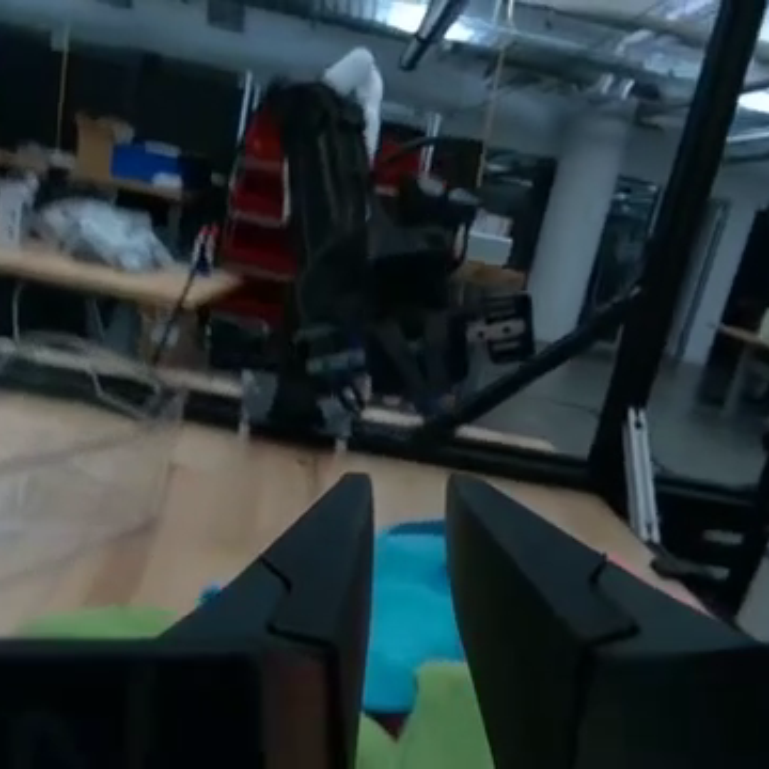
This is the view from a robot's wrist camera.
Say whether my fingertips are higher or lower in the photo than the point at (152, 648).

higher

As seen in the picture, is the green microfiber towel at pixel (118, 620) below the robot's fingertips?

yes

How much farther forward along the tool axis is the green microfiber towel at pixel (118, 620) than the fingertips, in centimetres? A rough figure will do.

about 19 centimetres

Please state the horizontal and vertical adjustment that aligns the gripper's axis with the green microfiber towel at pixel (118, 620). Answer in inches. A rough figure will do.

left by 5 inches, down by 7 inches

